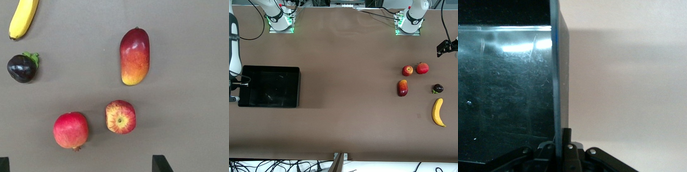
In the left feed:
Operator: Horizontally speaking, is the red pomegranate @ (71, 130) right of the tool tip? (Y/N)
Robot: N
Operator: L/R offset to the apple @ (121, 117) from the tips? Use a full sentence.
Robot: The left/right gap between the gripper fingers and the apple @ (121, 117) measures 2.3 inches to the right.
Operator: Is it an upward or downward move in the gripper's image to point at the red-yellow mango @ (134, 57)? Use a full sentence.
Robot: In this camera frame, the fingers aim at the red-yellow mango @ (134, 57) once they move up.
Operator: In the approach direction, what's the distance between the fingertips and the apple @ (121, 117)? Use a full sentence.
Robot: The approach-axis offset between the TCP and the apple @ (121, 117) is 13.0 inches.
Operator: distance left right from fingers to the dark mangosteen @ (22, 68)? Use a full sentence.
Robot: To line the gripper up with the dark mangosteen @ (22, 68), it needs to move 5.8 inches to the left.
